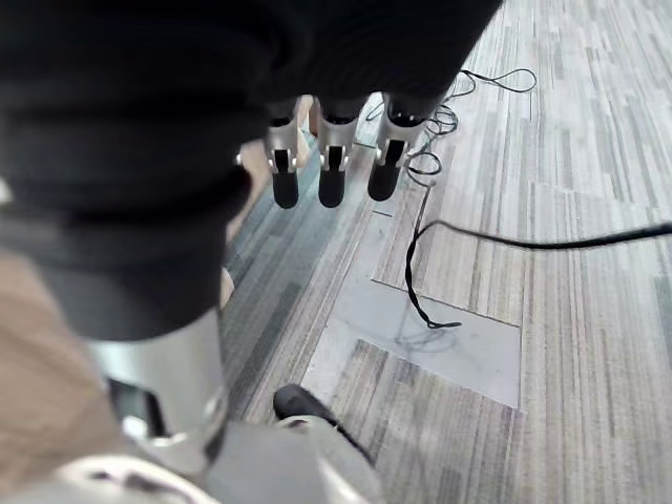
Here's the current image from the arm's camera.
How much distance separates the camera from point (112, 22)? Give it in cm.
4.2 cm.
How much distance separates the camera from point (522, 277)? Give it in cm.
67.8 cm from the camera.
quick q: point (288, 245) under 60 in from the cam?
yes
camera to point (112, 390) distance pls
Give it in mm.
It's roughly 75 mm from the lens.
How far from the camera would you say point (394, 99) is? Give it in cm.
11.4 cm or so.
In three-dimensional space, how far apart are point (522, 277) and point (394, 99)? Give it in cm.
Roughly 68.2 cm in a straight line.
